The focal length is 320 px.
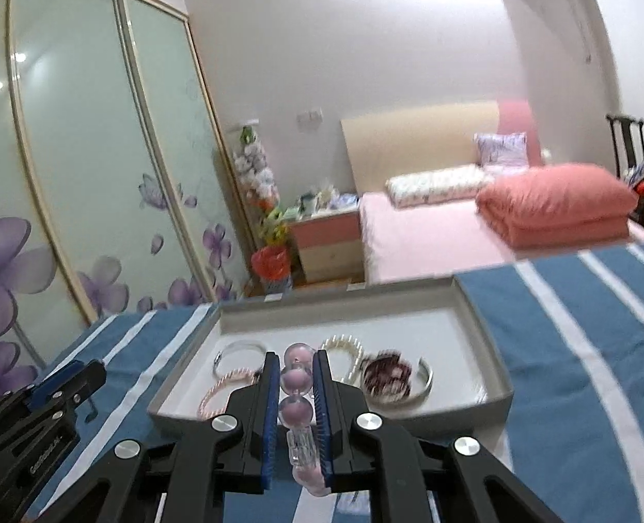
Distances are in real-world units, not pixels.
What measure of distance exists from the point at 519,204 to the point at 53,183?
1.686 metres

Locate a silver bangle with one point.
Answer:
[240,346]

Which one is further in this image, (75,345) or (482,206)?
(482,206)

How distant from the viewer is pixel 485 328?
26.9 cm

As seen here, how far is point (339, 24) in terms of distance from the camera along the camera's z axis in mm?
1832

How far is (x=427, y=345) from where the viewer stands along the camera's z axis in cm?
31.7

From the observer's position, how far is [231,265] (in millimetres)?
2097

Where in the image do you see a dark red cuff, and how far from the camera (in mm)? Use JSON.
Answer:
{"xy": [393, 377], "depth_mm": 280}

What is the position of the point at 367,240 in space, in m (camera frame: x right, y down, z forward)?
(0.222, -0.101, 1.545)

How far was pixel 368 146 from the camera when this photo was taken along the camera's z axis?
2112 mm

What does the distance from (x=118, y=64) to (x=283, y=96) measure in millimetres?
1214

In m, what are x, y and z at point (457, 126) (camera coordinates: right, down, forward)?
(0.969, -0.956, 1.967)

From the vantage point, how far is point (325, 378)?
0.311ft

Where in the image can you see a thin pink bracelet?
(222, 387)

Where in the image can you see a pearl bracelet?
(345, 344)

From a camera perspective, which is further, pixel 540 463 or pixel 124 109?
pixel 124 109

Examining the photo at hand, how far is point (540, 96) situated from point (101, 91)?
286.2 centimetres

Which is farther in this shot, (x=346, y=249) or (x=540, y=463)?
(x=346, y=249)

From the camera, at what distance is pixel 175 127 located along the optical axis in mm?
1633

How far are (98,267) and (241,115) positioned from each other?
1.634 meters

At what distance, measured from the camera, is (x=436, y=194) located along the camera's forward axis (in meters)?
1.755

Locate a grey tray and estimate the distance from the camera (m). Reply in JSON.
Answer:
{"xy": [488, 354], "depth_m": 0.256}
